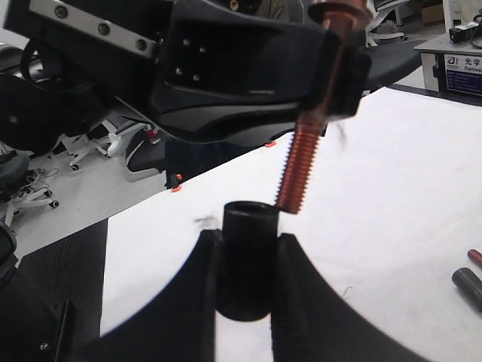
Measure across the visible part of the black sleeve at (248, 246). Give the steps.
Physical span: about 3.4 cm
Opposite edges: (243, 321), (251, 202)
Span in pixels = sqrt((251 - 243)^2 + (321 - 202)^2) = 119 px
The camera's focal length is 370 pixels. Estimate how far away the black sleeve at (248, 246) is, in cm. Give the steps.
Depth = focal length * physical span / span in pixels = 370 * 3.4 / 119 = 10.6 cm
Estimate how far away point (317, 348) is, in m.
0.063
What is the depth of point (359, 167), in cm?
53.3
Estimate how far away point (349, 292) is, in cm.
34.9
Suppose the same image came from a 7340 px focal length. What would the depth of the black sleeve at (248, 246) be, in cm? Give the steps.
Depth = focal length * physical span / span in pixels = 7340 * 3.4 / 119 = 209.7 cm
